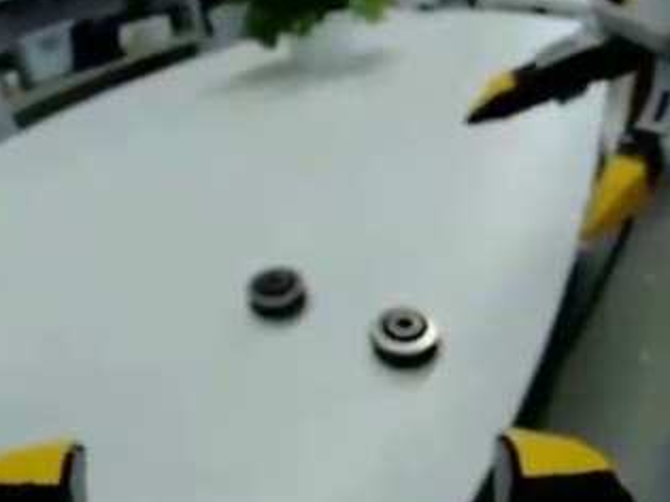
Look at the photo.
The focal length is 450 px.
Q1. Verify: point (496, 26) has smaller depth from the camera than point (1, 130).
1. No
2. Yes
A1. 1

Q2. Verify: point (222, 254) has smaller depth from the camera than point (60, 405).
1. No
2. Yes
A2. 1

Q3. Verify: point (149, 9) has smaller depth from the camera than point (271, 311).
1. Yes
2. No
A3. 2

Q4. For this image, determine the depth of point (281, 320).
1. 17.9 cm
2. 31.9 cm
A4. 2

